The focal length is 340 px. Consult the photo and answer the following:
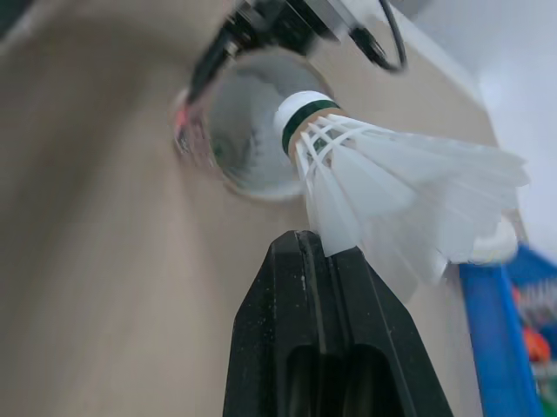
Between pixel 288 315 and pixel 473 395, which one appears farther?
pixel 473 395

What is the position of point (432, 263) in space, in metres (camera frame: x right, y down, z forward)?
(0.044, 0.017, 0.100)

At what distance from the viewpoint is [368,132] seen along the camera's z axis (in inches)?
3.86

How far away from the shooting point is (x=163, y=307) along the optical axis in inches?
8.58

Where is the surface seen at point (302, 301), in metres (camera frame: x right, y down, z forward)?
(0.004, 0.017, 0.062)

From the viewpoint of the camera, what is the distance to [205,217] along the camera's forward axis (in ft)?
0.859

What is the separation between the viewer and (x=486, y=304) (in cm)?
38.0

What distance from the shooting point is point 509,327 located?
0.349 meters

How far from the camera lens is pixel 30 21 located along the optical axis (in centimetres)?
25.2

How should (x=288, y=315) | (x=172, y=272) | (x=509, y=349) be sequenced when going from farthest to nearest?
(x=509, y=349), (x=172, y=272), (x=288, y=315)

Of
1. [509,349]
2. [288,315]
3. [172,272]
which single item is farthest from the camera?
[509,349]

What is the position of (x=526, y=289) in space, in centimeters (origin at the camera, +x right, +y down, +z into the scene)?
(32.5, 11.0, 45.2)

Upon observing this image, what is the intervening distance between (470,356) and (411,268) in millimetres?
350

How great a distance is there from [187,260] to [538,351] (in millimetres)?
448

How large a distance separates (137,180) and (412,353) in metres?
0.229

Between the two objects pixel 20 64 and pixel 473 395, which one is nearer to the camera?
pixel 20 64

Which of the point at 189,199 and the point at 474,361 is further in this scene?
the point at 474,361

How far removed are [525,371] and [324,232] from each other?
1.193ft

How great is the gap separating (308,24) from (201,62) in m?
0.079

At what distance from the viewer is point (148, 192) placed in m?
0.245

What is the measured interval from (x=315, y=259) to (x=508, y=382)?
1.235 feet

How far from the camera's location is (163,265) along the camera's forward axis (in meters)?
0.229

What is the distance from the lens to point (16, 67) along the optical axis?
232 mm
